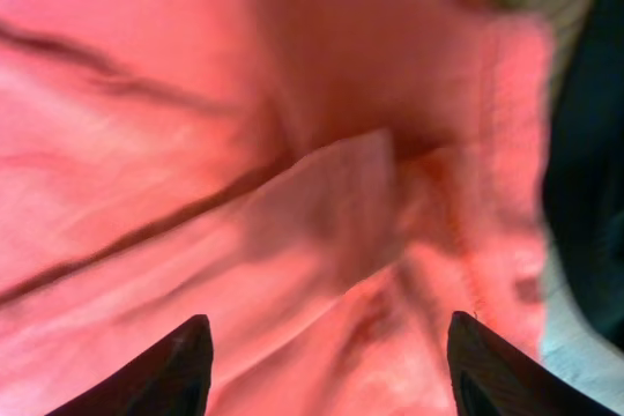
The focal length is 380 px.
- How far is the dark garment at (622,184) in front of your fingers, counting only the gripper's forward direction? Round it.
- Approx. 4 centimetres.
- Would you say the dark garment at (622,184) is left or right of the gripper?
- Right.
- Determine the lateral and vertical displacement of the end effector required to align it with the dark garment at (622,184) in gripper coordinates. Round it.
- Right by 9 centimetres and up by 3 centimetres.
